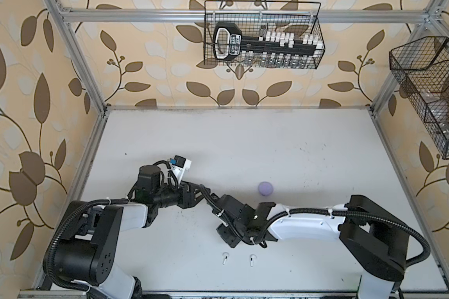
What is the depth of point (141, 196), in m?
0.754
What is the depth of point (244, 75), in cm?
113.4
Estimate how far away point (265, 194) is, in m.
0.972
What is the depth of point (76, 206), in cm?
50.7
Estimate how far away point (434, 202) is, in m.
0.924
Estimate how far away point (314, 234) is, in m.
0.536
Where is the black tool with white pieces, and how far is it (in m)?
(229, 42), 0.847 m
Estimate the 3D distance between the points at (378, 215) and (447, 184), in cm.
56.9
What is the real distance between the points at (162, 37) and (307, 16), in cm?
49.0
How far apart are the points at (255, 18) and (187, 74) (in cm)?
34.5
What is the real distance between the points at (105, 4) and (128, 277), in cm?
81.7
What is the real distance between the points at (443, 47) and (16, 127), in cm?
122.7
